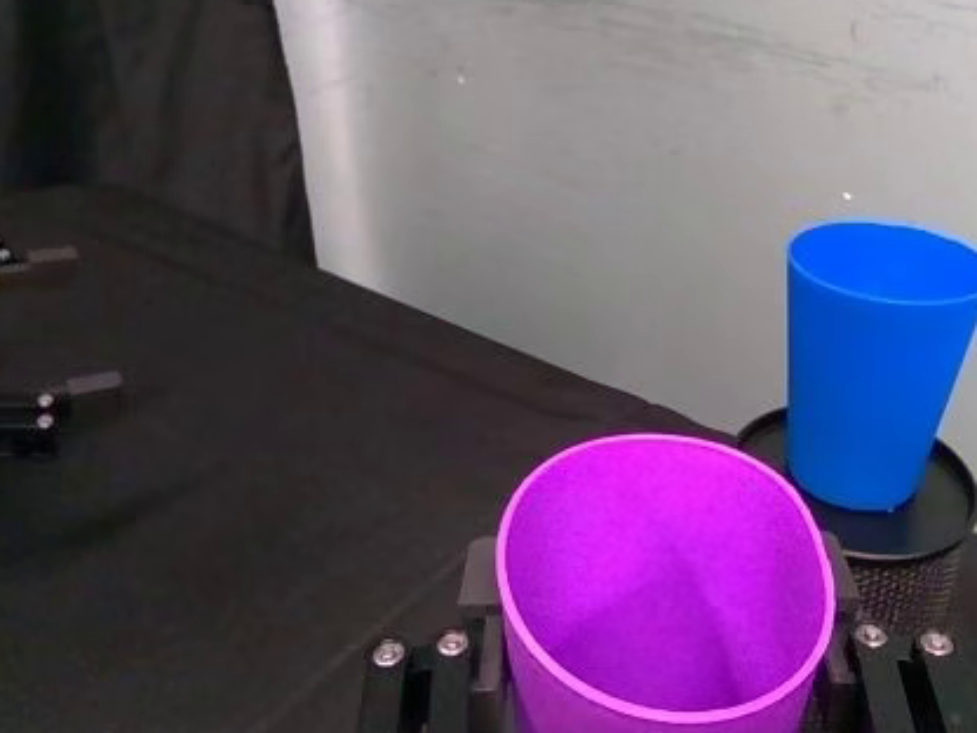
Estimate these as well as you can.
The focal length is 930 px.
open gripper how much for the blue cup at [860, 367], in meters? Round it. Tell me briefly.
Roughly 0.05 meters.
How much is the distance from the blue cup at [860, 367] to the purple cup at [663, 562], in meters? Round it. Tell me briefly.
Close to 0.13 meters.
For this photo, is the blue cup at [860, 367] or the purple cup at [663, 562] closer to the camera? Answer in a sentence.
I'd say the purple cup.
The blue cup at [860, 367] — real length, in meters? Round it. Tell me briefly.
0.09 meters end to end.
